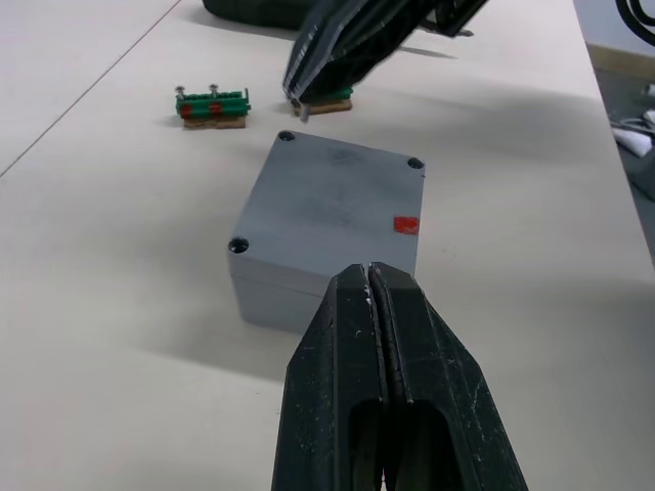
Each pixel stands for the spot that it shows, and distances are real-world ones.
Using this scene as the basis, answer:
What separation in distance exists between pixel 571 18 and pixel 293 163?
0.449m

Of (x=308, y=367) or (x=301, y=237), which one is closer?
(x=308, y=367)

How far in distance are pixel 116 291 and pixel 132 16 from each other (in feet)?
0.954

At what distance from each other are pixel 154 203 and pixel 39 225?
0.062 m

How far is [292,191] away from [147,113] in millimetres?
176

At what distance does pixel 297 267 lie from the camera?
0.502 feet

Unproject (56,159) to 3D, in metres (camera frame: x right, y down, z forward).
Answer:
(-0.172, -0.054, 0.257)

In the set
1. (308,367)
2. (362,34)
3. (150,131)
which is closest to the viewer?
(308,367)

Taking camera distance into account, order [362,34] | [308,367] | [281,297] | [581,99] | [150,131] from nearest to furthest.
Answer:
[308,367] < [362,34] < [281,297] < [150,131] < [581,99]

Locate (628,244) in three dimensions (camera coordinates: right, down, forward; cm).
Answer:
(19.1, 0.1, 25.2)

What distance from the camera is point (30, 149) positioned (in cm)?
26.0

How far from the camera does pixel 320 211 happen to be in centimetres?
16.9

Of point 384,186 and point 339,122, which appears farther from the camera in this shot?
point 339,122

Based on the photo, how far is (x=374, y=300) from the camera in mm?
74

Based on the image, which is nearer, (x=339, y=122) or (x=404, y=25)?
(x=404, y=25)

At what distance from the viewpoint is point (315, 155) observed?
0.188m

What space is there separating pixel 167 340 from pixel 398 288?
0.148 metres

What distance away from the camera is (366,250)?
0.160m

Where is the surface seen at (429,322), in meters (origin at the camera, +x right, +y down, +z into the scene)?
(0.017, 0.013, 0.068)

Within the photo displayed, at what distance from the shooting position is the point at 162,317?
196 millimetres

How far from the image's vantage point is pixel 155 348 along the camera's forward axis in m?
0.186

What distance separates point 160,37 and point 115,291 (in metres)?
0.253

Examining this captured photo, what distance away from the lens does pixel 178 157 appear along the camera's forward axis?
0.264 meters
